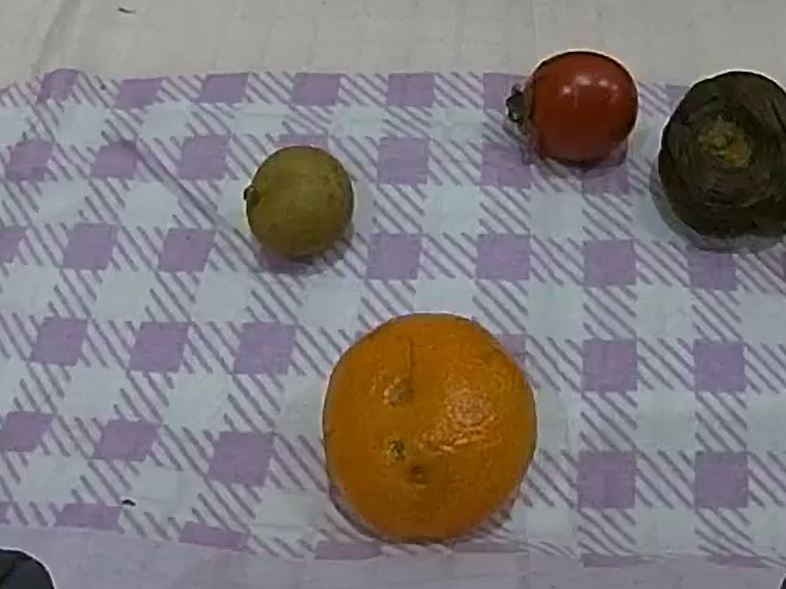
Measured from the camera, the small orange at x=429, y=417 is 150 millimetres away.
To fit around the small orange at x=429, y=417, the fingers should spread 39 millimetres.
